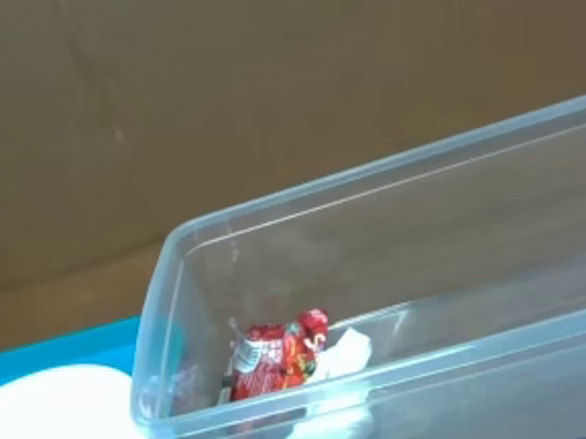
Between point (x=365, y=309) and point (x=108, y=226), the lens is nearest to point (x=365, y=309).
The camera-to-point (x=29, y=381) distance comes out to 447 millimetres.
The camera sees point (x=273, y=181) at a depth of 629 millimetres.
